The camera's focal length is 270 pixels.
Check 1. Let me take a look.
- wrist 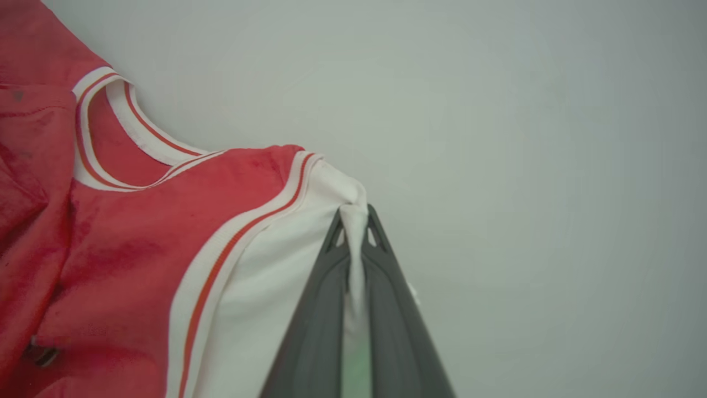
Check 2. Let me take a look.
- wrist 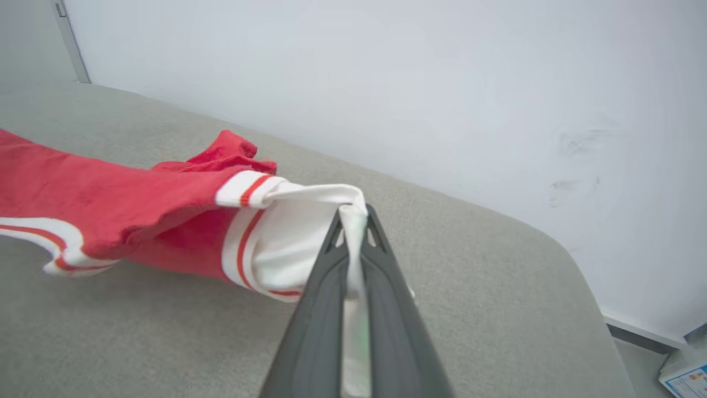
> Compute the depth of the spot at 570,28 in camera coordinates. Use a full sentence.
The spot at 570,28 lies at roughly 42.4 cm from the camera.
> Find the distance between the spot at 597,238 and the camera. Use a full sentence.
Along the camera's viewing axis, the spot at 597,238 is 58.6 cm out.
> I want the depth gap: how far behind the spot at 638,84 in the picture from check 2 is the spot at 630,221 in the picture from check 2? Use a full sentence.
The additional distance from the camera to the spot at 630,221 in the picture from check 2, beyond the spot at 638,84 in the picture from check 2, is 11.7 cm.
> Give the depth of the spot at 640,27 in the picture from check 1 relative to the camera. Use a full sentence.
From where the picture was taken, the spot at 640,27 in the picture from check 1 is about 15.5 cm away.
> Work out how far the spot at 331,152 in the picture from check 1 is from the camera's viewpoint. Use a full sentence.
The distance from the camera to the spot at 331,152 in the picture from check 1 comes out to 22.0 cm.
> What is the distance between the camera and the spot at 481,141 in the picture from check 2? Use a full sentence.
The camera is separated from the spot at 481,141 in the picture from check 2 by 56.0 cm.
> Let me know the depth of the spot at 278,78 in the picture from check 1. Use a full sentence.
The distance from the camera to the spot at 278,78 in the picture from check 1 comes out to 20.5 cm.
